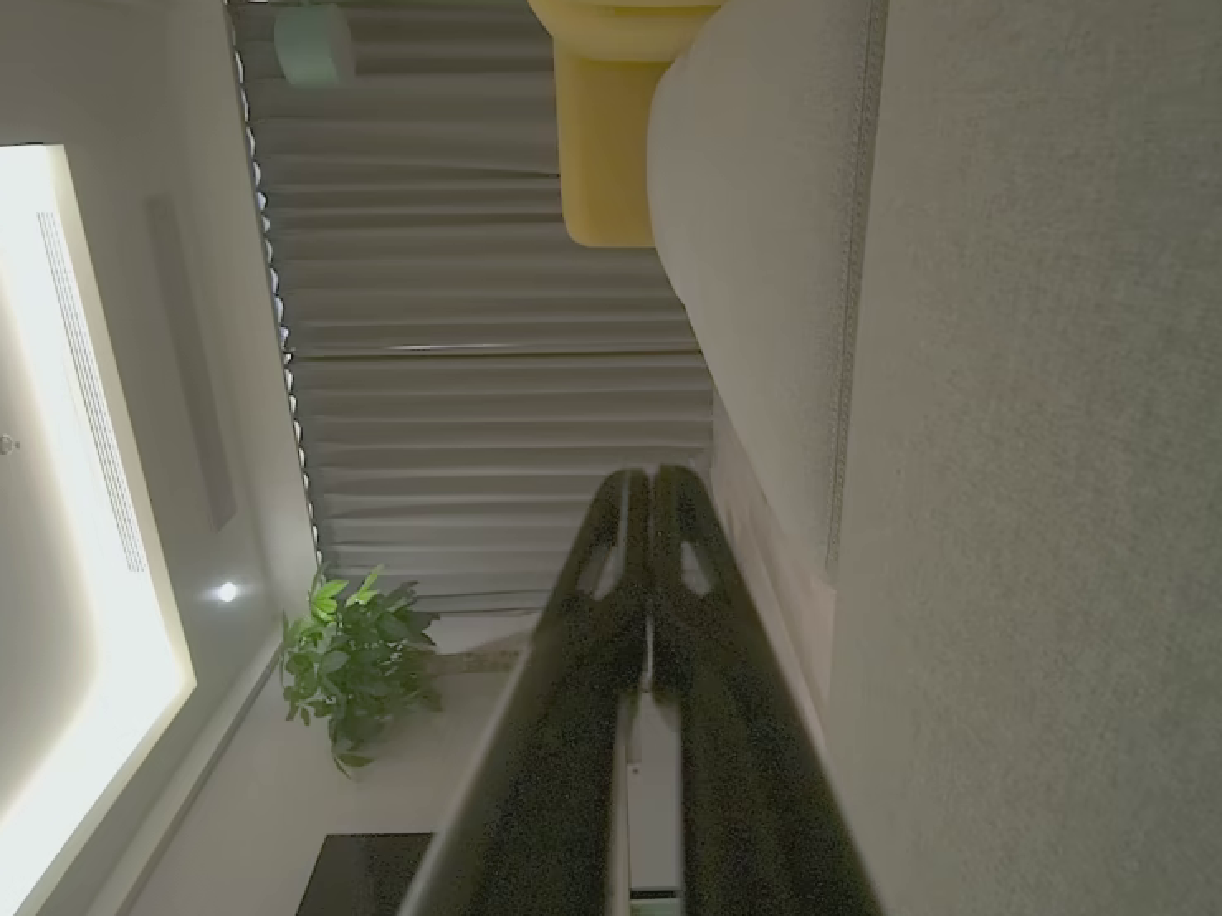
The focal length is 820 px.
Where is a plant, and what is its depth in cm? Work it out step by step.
Location: (358, 645)
Endpoints: (281, 677), (425, 669)
Size in pixels = sqrt((425 - 281)**2 + (677 - 669)**2) = 144 px
Physical size ~ 60.0 cm
Distance = focal length * physical size / size in pixels = 820 * 60.0 / 144 = 341.7 cm
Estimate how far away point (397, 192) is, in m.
3.641
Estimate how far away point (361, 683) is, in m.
3.398
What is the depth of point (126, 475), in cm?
305.8
